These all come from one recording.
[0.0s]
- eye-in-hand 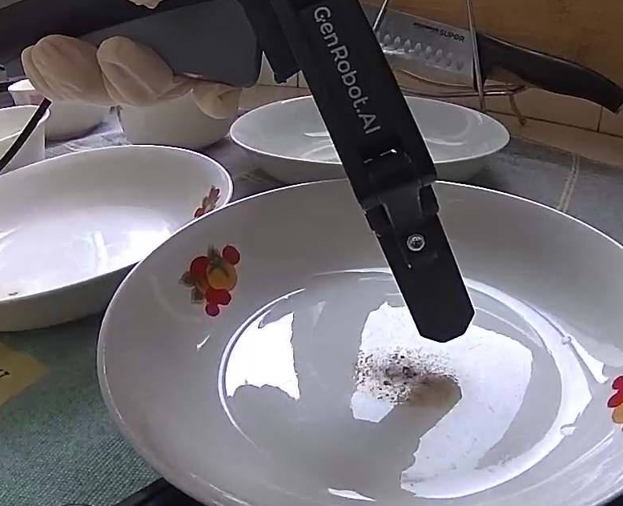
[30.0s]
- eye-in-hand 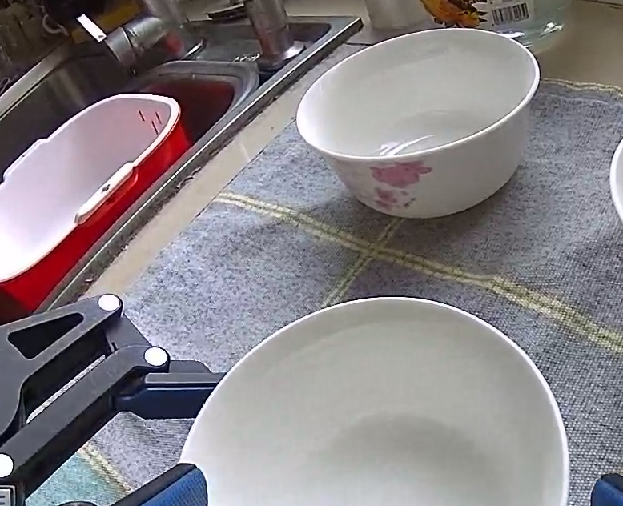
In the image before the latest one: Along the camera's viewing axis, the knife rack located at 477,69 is 0.459 meters out.
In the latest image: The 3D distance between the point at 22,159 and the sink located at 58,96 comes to 0.392 meters.
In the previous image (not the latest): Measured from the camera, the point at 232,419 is 0.167 meters away.
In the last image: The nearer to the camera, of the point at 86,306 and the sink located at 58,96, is the point at 86,306.
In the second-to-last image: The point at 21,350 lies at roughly 0.231 meters from the camera.
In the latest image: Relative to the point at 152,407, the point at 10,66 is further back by 0.691 meters.
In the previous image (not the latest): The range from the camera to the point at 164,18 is 0.194 meters.
